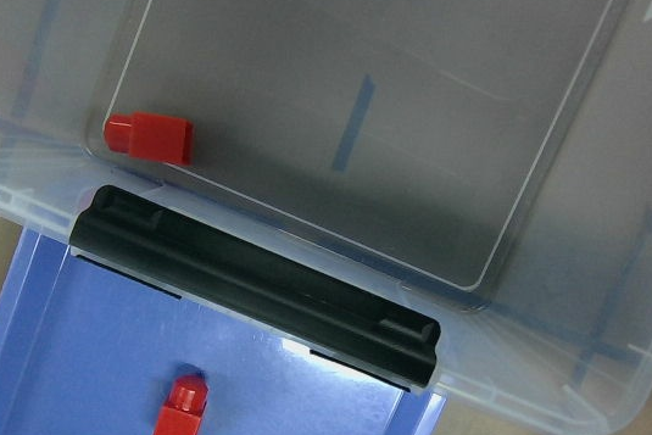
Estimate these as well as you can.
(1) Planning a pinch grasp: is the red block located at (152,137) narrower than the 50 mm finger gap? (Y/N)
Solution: Y
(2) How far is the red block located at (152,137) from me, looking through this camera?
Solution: about 38.7 cm
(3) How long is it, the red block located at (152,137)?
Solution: about 6.1 cm
